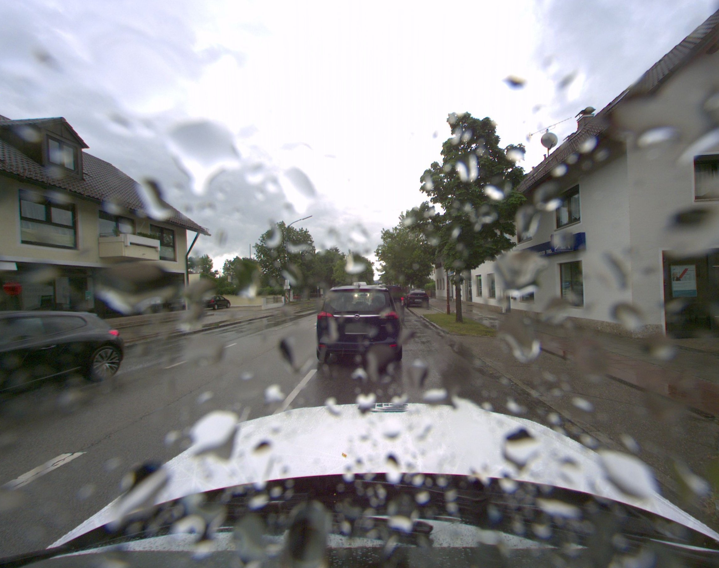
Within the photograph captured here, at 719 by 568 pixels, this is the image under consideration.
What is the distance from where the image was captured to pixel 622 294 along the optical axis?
797 cm

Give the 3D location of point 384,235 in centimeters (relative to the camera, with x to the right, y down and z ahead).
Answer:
(363, -652, 4171)

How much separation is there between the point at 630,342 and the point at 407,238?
3137 centimetres

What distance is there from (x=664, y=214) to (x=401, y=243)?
106 ft

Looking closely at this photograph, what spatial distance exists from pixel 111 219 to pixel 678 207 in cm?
2429

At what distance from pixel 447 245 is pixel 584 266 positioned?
4.50 m

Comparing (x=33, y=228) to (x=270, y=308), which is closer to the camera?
(x=33, y=228)

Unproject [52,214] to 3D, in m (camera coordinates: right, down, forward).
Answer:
(-13.59, -3.03, 14.51)

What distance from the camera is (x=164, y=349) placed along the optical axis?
7.70 meters

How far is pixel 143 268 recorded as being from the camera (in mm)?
19051

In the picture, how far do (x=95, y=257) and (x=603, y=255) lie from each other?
860 inches

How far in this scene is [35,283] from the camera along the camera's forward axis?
23.8 meters

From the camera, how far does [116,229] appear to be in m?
16.4

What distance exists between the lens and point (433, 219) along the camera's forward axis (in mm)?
12342

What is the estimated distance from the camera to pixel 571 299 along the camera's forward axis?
35.1 feet

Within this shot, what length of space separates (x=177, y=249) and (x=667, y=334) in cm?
2558

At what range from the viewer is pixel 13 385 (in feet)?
14.9

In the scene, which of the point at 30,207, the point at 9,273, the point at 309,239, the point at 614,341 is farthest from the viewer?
the point at 309,239

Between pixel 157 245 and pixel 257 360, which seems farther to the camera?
pixel 157 245

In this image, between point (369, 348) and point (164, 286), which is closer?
point (369, 348)

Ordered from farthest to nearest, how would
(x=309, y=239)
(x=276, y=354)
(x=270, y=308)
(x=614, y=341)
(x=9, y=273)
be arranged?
1. (x=309, y=239)
2. (x=270, y=308)
3. (x=9, y=273)
4. (x=614, y=341)
5. (x=276, y=354)

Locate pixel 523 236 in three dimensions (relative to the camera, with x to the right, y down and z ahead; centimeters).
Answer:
(827, -235, 1473)

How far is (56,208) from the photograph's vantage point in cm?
1491
